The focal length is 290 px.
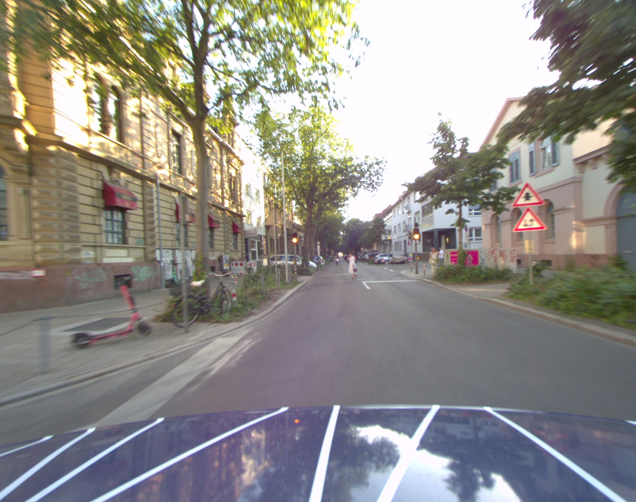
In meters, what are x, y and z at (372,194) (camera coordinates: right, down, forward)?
(4.70, -4.76, 24.58)

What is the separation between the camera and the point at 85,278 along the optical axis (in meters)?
10.1

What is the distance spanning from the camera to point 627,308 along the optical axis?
5000 millimetres

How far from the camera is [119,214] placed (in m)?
12.2

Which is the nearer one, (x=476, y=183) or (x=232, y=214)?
(x=476, y=183)

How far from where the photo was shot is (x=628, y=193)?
540 cm

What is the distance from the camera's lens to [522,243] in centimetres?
1805

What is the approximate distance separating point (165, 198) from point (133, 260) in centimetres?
389

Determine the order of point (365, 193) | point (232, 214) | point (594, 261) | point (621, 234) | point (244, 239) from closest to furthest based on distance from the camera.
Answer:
point (621, 234)
point (594, 261)
point (232, 214)
point (244, 239)
point (365, 193)

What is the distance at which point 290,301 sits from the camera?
1150 cm

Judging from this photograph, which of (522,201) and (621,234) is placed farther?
(621,234)

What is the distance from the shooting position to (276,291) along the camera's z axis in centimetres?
1313

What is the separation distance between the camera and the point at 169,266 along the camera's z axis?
49.4 feet

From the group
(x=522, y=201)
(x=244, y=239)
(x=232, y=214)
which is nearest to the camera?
(x=522, y=201)

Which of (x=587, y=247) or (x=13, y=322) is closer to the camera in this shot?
(x=13, y=322)

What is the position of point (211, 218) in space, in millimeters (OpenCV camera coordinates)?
(-6736, -2049, 19405)

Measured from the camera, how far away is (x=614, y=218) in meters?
11.8

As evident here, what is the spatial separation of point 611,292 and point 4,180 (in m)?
15.4

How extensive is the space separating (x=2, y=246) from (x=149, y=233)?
5.05 meters

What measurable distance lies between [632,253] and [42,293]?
2116 cm

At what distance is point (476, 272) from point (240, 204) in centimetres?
1987

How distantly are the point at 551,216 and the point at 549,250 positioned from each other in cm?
197

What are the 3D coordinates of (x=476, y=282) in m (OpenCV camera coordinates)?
(7.22, 1.43, 12.72)
